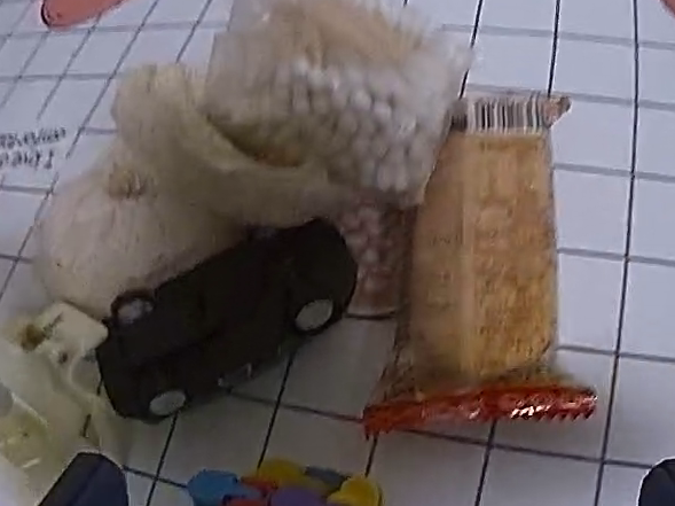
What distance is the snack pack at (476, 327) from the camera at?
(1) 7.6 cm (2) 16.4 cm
(2) 16.4 cm
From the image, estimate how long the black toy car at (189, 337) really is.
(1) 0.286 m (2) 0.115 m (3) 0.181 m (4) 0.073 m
(4) 0.073 m
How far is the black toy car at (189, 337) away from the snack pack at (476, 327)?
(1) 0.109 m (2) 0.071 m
(2) 0.071 m
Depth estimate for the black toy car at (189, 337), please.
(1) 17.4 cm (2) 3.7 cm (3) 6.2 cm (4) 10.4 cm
(1) 17.4 cm
